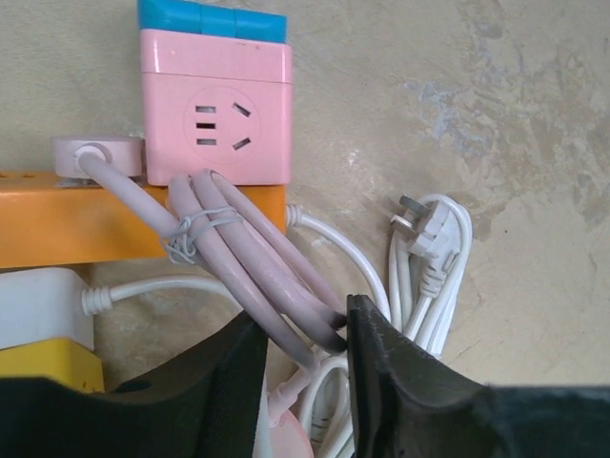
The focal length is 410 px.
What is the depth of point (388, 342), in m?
0.101
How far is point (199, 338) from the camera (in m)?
0.237
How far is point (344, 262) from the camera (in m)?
0.263
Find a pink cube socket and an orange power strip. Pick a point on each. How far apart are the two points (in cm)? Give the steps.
Pink cube socket: pixel (217, 78), depth ≈ 15.8 cm
Orange power strip: pixel (10, 221), depth ≈ 15.6 cm
Difference across the image ≈ 9.7 cm
Depth difference = 15.8 - 15.6 = 0.2 cm
Distance = √(difference across the image² + depth difference²) = √(9.7² + 0.2²) = 9.7 cm
